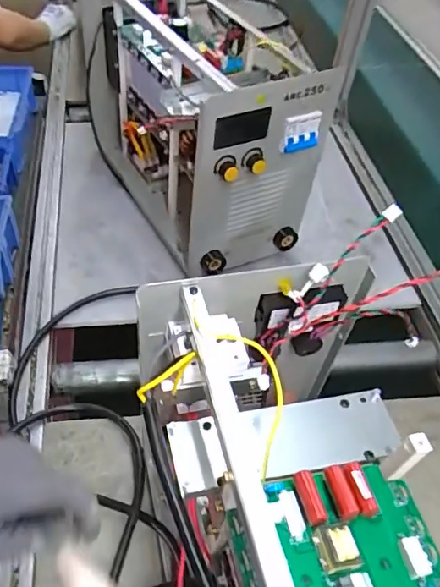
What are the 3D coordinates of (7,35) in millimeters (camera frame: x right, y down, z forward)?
(-523, -629, 1222)

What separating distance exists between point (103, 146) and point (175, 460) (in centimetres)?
84.9

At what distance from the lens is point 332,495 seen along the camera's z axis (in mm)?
348

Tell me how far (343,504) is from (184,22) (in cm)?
75.7

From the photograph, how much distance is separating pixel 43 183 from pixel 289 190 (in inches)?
19.78

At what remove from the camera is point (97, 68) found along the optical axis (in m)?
0.954

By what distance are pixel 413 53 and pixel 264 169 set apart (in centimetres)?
94.3

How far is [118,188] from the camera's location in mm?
964

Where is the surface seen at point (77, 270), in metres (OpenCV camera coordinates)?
(-0.241, -0.039, 0.821)

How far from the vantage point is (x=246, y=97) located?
619 millimetres

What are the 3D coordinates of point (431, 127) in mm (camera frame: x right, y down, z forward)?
(502, -396, 1316)

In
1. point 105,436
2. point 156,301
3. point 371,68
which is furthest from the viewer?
point 371,68

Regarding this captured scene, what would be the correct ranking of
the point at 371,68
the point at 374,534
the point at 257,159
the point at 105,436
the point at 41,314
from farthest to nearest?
the point at 371,68
the point at 41,314
the point at 257,159
the point at 105,436
the point at 374,534

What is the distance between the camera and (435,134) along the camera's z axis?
1.310m

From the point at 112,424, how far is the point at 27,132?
0.724 m

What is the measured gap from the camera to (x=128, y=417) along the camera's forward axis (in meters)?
0.642

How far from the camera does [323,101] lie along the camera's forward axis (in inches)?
27.08

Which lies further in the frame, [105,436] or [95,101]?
[95,101]

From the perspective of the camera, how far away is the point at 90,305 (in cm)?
76.7

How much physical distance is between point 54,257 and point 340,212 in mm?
540

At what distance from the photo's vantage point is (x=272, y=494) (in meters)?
0.340

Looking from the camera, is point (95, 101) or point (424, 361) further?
point (95, 101)

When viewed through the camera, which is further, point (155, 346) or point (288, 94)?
point (288, 94)
